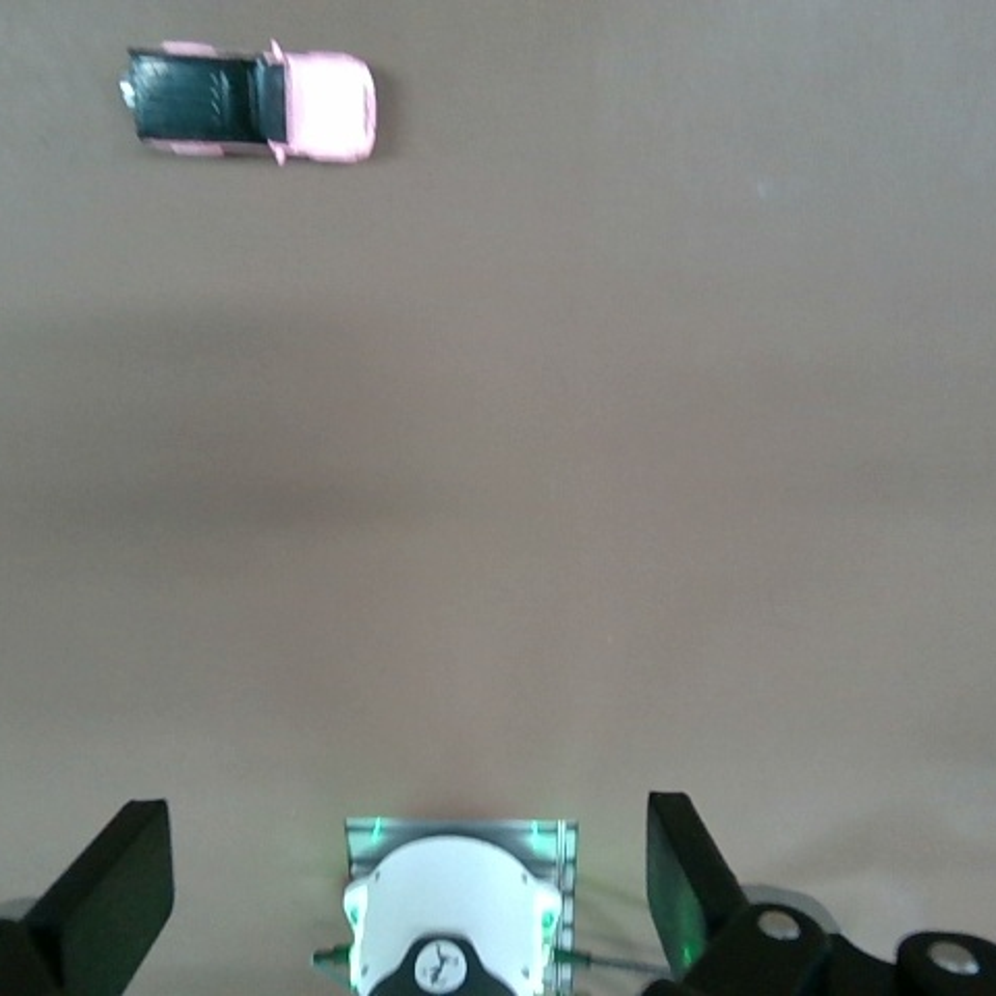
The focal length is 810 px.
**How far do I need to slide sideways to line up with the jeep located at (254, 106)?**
10.2 centimeters to the left

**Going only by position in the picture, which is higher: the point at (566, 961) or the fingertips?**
the fingertips

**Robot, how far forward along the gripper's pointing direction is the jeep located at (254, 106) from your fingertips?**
28.1 centimeters

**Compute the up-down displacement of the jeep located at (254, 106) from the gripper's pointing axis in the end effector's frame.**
25.0 centimeters up

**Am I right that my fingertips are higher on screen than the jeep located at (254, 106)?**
no

